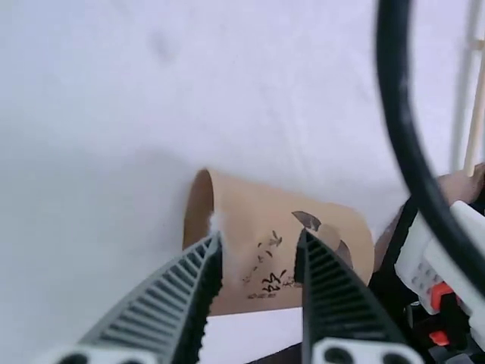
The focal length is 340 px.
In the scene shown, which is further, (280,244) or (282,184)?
(282,184)

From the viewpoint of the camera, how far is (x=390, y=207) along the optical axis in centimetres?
22.0

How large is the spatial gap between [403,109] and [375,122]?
1.5 cm

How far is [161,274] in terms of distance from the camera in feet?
0.36

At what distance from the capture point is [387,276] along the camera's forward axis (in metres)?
0.23

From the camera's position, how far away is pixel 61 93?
15.3cm

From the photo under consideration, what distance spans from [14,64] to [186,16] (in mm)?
75

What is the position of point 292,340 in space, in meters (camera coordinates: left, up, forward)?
(-0.043, -0.123, 0.262)

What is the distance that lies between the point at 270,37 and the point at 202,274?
0.11 metres

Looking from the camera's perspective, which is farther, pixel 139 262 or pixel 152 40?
pixel 139 262

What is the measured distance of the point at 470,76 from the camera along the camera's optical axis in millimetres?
189

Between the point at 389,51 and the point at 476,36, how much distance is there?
0.160 feet

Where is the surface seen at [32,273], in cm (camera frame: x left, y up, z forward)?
(11.3, -5.3, 19.4)

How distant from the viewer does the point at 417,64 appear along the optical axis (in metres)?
0.18

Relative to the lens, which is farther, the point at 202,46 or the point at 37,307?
the point at 37,307

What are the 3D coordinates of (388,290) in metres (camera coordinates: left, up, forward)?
(-0.103, -0.075, 0.233)

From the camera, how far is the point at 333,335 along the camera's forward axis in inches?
3.38

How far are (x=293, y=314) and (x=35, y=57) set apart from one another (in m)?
0.22

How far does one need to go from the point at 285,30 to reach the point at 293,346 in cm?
22.4

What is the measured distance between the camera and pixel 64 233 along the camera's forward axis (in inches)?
7.32

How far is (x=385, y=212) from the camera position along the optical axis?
0.22 metres
